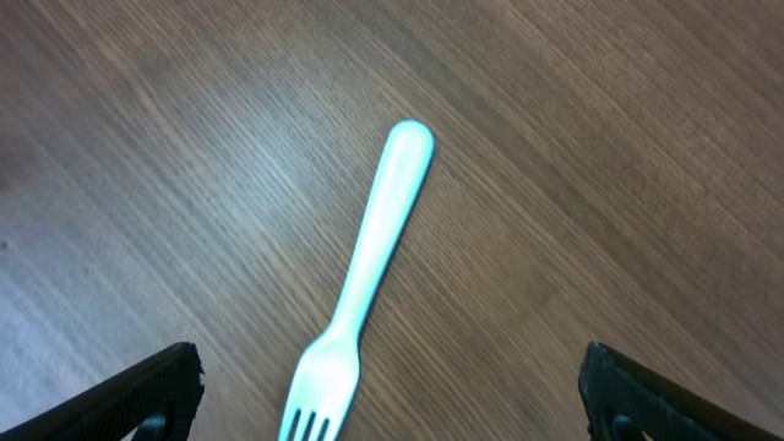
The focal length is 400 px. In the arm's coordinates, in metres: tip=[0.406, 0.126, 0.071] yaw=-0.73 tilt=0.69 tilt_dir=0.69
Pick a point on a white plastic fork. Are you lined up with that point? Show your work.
White plastic fork: at (325, 381)
Going straight down, the gripper lands at: (366, 339)
Error right in the picture ≈ -0.017 m
Error up in the picture ≈ -0.017 m
Picture right, in the arm's axes = (cos(yaw), sin(yaw)) = (cos(-0.73), sin(-0.73)) = (0.745, -0.667)
Picture up, in the arm's axes = (-sin(yaw), cos(yaw)) = (0.667, 0.745)
Move = error right * picture right + error up * picture up = -0.017 * (0.745, -0.667) + (-0.017) * (0.667, 0.745) = (-0.024, -0.001) m
New position = tip + move = (0.406, 0.126) + (-0.024, -0.001) = (0.382, 0.125) m
Distance to move = sqrt((-0.024)^2 + (-0.001)^2) = 0.024 m
Lined up (within 0.02 m)? 0.024 >= 0.02, so no
